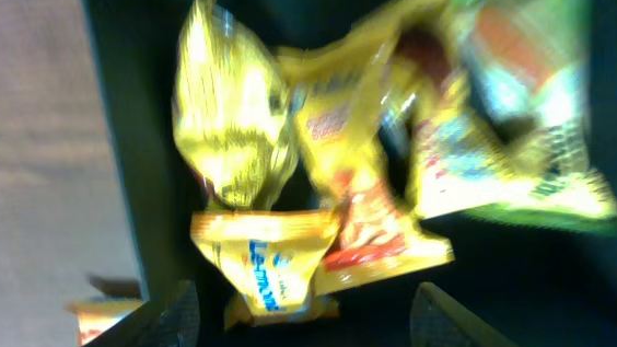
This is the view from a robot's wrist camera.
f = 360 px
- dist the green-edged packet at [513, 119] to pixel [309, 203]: 4.3 in
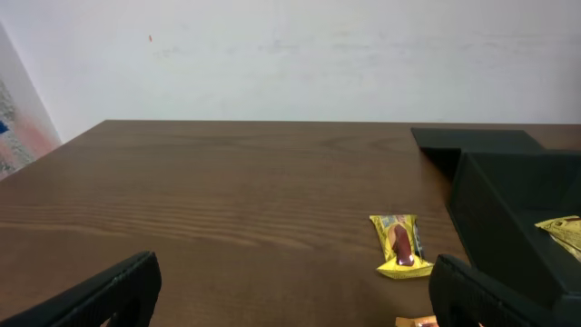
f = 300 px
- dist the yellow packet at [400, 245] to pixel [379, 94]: 16.3 in
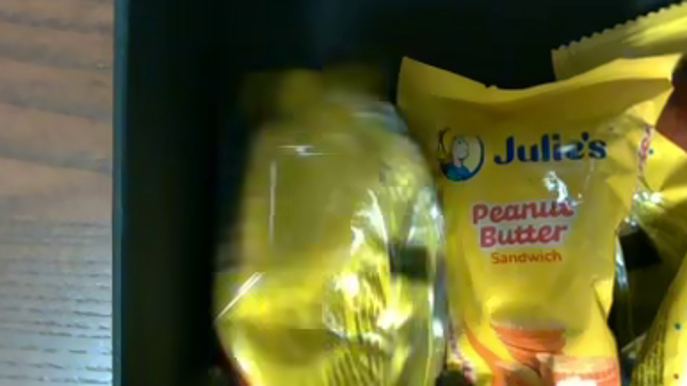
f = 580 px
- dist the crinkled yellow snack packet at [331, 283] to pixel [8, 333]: 4.7 in
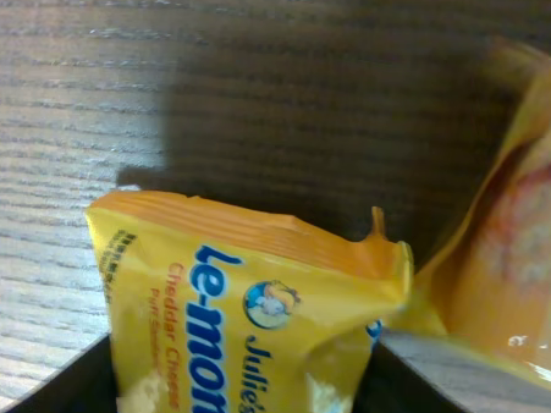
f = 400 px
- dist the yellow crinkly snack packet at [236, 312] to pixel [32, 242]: 2.3 in
